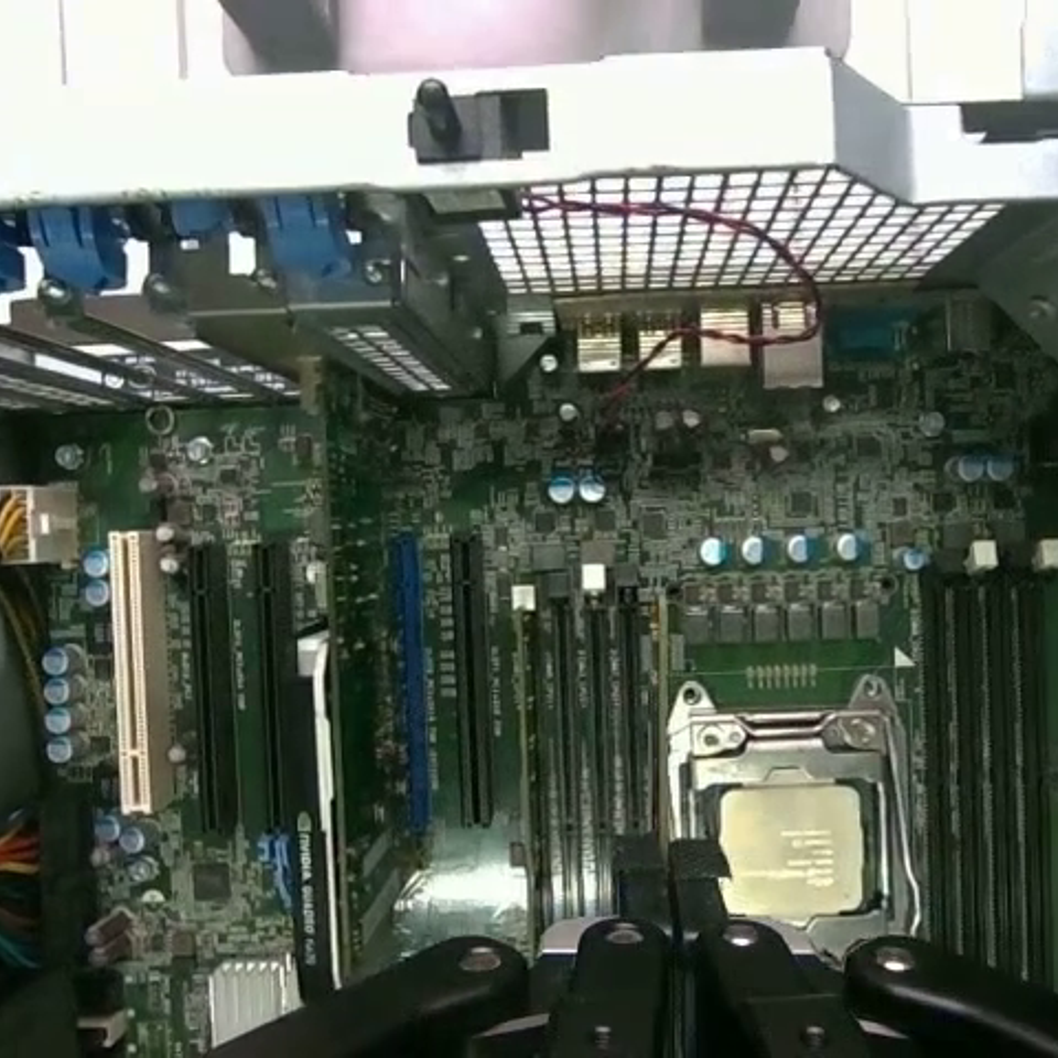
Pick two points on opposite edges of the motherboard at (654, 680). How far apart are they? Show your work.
True size ≈ 30.8 cm
Endpoints: (47, 727), (1045, 650)
Size in the image = √((1045 - 47)² + (727 - 650)²) = 1001 px
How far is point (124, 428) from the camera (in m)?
0.273
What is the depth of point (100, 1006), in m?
0.271
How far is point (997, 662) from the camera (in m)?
0.268
